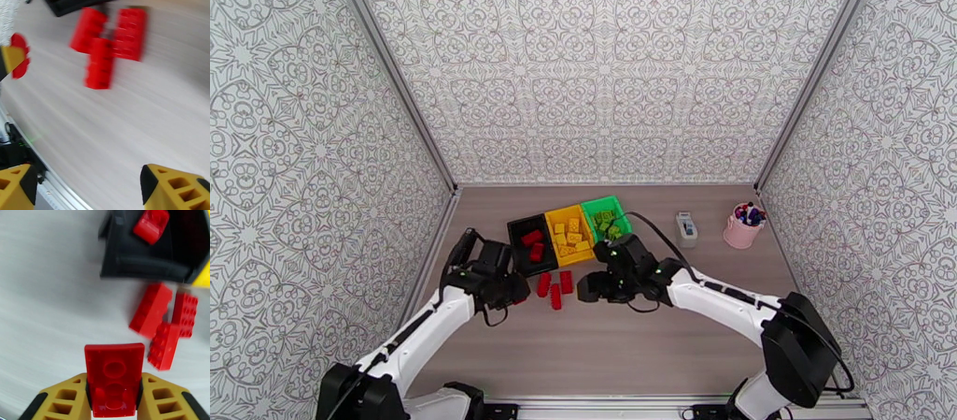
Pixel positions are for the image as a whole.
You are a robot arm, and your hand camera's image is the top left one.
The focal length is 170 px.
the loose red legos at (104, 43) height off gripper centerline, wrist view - up by 5.0cm
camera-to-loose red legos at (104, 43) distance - 19.2cm
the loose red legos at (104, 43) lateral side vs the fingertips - right
